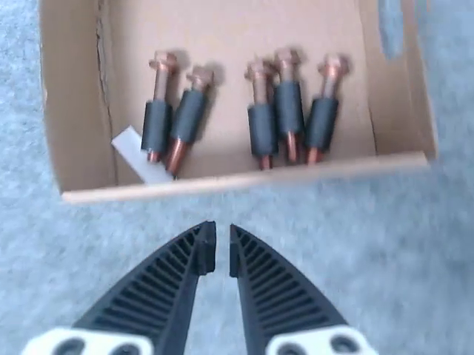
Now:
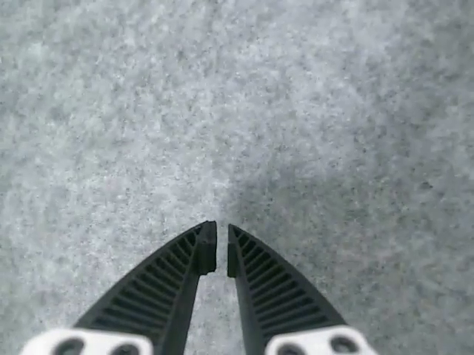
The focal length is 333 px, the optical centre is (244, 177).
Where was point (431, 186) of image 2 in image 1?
out of view
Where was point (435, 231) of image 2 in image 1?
out of view
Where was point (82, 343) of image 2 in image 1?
on the gripper
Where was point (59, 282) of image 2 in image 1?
out of view
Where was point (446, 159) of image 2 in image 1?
out of view
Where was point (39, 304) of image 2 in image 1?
out of view
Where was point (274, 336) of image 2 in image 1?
on the gripper
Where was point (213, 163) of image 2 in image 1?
out of view
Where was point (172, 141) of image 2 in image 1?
out of view
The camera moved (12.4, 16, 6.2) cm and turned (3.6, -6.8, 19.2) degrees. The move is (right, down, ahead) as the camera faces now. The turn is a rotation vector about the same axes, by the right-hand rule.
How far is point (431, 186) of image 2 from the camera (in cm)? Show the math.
Match in image 1: out of view, so can't triangulate
Depth ≈ 12.5 cm
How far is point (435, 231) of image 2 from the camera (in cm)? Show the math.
Match in image 1: out of view, so can't triangulate
Depth ≈ 12.4 cm
